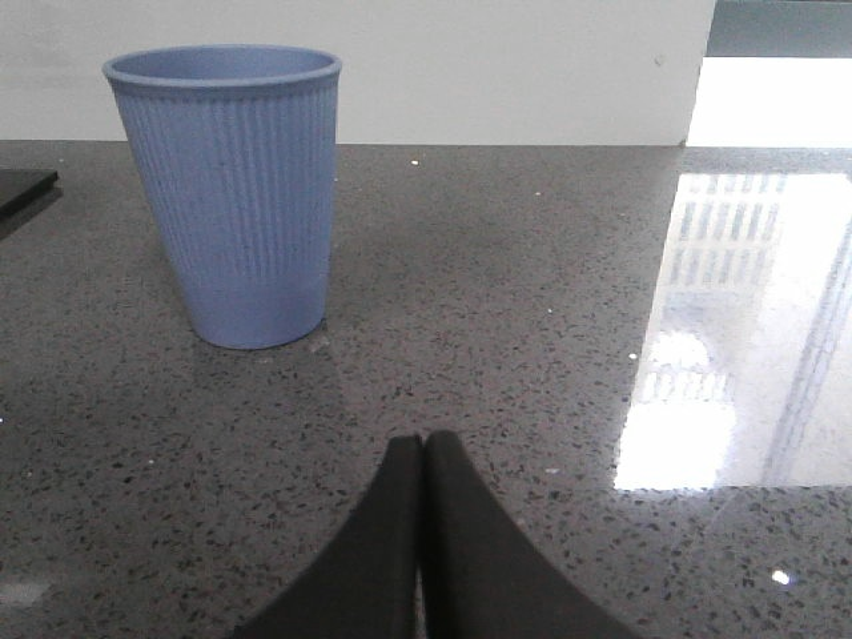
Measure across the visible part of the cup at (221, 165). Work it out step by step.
Real size: about 11.9 cm
Edges: (221, 45), (221, 345)
Apparent size = 345 - 45 = 300 px
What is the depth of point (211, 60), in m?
0.258
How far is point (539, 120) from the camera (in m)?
0.536
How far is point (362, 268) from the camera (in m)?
0.341
